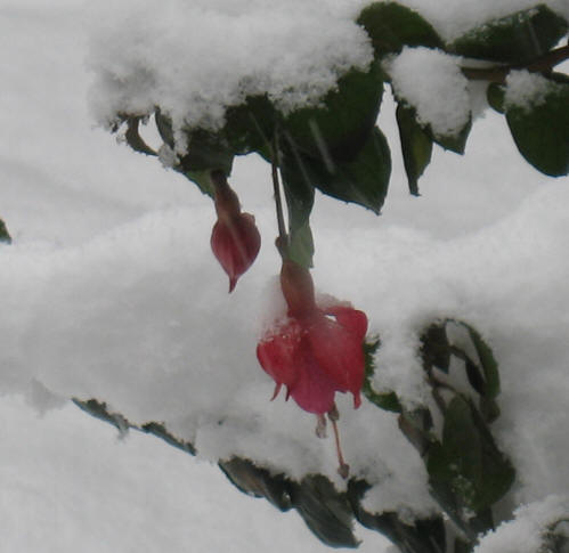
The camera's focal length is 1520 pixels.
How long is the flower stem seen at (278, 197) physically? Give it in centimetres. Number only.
3.3
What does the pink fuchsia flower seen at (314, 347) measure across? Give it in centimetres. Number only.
2.9
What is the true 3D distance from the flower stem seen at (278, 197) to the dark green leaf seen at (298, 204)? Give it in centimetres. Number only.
0.6
